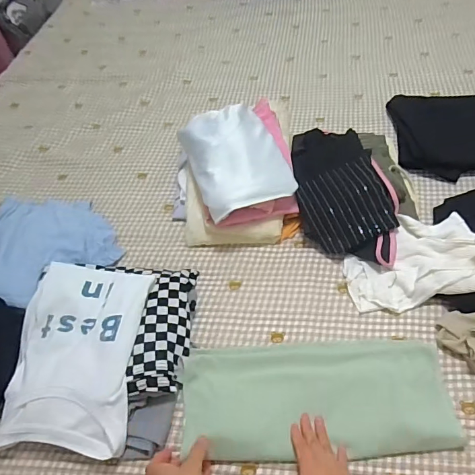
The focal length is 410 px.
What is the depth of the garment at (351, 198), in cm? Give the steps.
Edges: (347, 130), (346, 254)
Physical span ~ 25.2 cm
Span in pixels = sqrt((347 - 346)**2 + (254 - 130)**2) = 124 px
Depth = focal length * physical span / span in pixels = 410 * 25.2 / 124 = 83.3 cm
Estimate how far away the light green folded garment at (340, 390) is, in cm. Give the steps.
Edges: (184, 408), (452, 399)
Physical span ~ 40.0 cm
Span in pixels = sqrt((452 - 184)**2 + (408 - 399)**2) = 268 px
Depth = focal length * physical span / span in pixels = 410 * 40.0 / 268 = 61.2 cm
